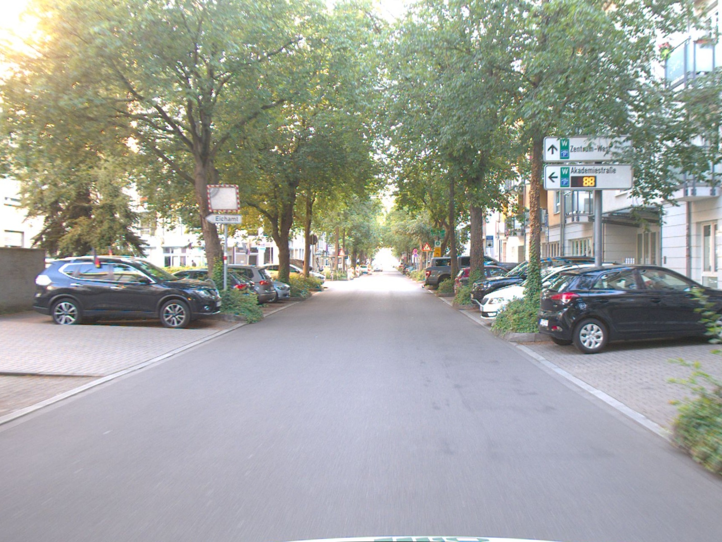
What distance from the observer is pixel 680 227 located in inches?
896

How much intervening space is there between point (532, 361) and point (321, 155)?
1898cm

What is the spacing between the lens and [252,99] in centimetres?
2178

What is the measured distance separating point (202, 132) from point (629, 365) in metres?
14.2

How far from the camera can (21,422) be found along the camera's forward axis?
25.5 feet

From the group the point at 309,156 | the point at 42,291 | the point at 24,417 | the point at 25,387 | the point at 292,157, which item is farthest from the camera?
the point at 309,156

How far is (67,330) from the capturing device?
1746 cm

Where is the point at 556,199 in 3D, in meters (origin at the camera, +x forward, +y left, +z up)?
(40.31, -10.94, 3.79)

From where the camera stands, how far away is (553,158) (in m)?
15.1

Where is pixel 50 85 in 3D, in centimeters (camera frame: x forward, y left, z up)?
(1469, 614, 350)

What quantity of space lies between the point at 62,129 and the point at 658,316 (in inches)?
507

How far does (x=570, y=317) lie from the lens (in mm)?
12854

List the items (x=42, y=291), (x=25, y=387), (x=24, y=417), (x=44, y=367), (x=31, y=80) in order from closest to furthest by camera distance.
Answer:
(x=24, y=417) < (x=25, y=387) < (x=44, y=367) < (x=31, y=80) < (x=42, y=291)

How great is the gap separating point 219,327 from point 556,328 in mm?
9357

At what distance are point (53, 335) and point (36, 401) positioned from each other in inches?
304

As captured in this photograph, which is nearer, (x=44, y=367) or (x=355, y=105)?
(x=44, y=367)

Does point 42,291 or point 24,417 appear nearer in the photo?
point 24,417

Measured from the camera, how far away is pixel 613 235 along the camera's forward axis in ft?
100

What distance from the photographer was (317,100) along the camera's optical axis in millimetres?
19764

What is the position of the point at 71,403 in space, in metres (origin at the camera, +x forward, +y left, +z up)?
(8.88, 3.45, -1.50)

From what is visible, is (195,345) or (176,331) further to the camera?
(176,331)

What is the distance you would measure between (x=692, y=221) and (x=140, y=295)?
16101mm

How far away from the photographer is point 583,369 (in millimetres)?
11126
